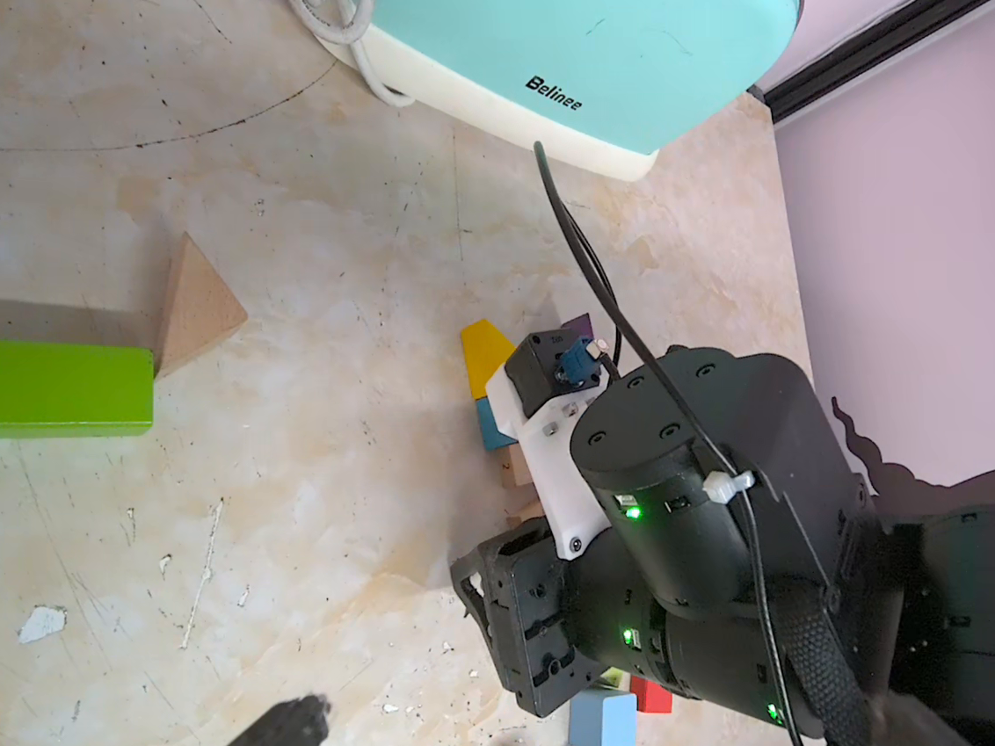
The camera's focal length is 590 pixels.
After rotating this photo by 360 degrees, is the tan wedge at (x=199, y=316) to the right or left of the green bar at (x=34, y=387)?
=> Right
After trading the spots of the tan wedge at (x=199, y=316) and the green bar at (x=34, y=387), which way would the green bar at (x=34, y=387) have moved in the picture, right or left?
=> Right
